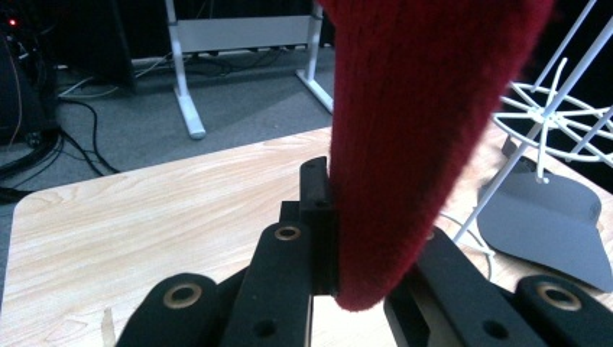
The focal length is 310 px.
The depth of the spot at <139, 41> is 172 cm.
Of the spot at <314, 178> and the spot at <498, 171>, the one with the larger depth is the spot at <498, 171>.
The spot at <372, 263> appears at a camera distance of 7 cm.
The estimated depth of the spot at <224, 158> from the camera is 47 cm.
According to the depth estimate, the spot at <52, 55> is 154 cm from the camera.
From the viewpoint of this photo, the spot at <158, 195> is 40 cm away.
